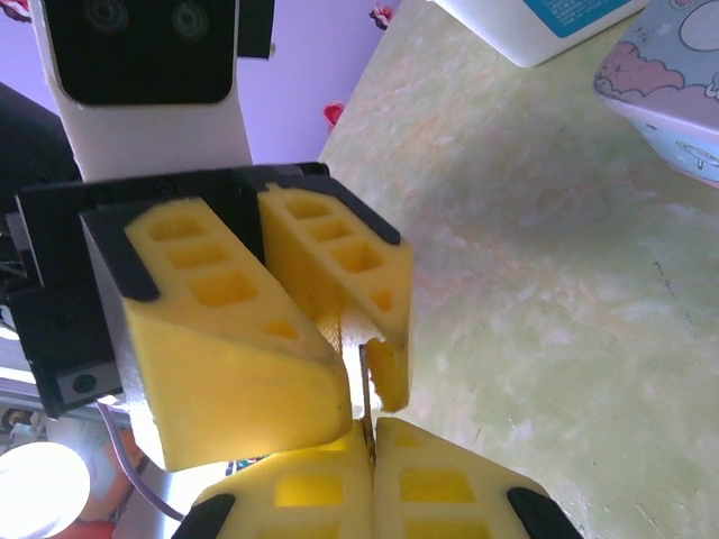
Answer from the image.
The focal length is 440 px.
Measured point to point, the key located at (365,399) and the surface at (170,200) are 6.5 centimeters apart.
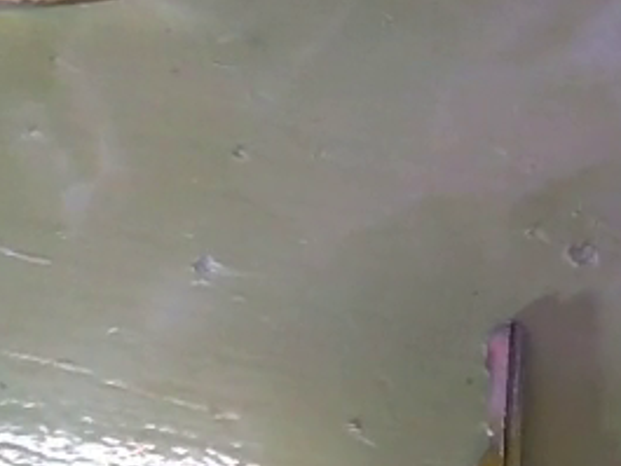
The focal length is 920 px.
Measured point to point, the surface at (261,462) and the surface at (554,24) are 5.9 centimeters apart.
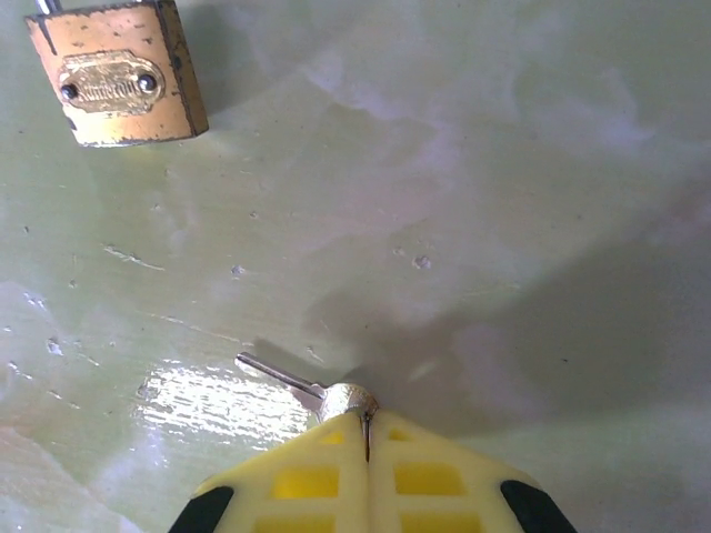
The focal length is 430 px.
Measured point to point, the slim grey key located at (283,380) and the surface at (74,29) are 8.3 centimeters apart.
